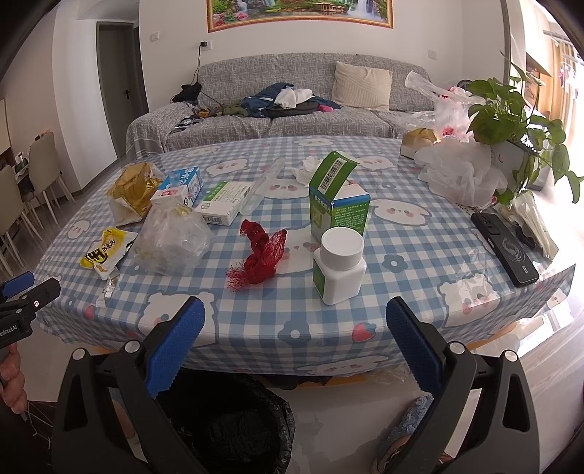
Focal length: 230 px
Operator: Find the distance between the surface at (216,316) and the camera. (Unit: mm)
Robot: around 210mm
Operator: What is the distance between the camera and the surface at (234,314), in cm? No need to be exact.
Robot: around 21cm
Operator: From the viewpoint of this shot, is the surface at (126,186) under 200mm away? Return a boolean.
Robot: false
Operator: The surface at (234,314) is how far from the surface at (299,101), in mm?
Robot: around 1366mm
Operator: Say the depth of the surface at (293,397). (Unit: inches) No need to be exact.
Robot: around 20in
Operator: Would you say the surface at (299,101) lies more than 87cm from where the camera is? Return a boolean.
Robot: true
